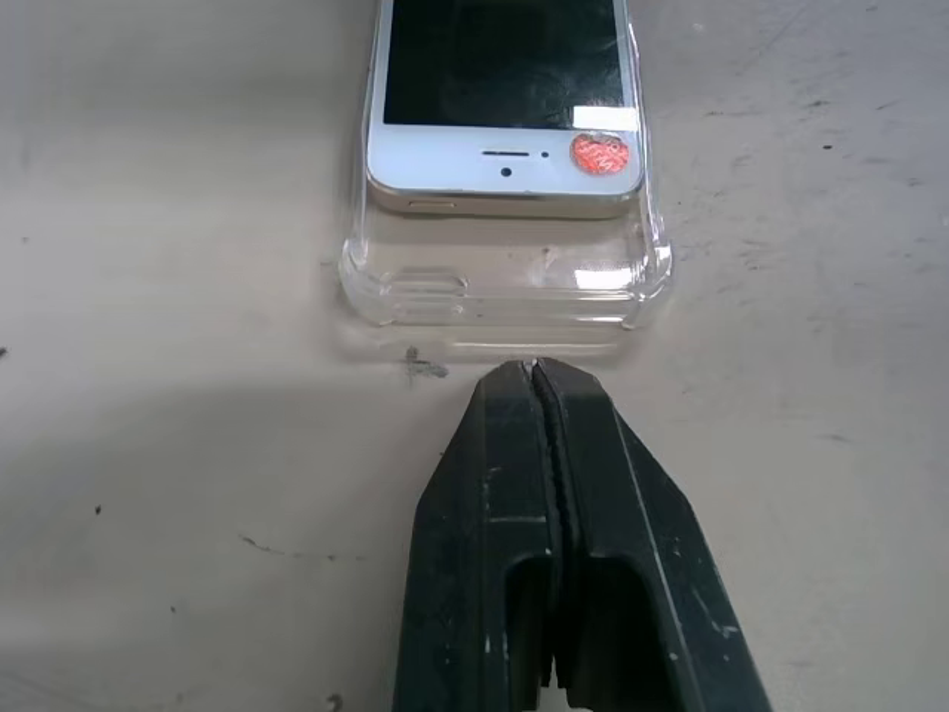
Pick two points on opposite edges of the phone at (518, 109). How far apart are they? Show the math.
Actual span ≈ 5.6 cm
Endpoints: (369, 109), (638, 109)
Span in pixels = 638 - 369 = 269 px
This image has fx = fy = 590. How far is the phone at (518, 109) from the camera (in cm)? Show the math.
Depth = focal length · actual span / span in pixels = 590 · 5.6 / 269 = 12.3 cm
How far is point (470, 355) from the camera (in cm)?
10.6
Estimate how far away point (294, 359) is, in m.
0.106
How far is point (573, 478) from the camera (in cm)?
6.7
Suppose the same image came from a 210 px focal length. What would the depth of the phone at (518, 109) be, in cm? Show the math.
Depth = focal length · actual span / span in pixels = 210 · 5.6 / 269 = 4.4 cm
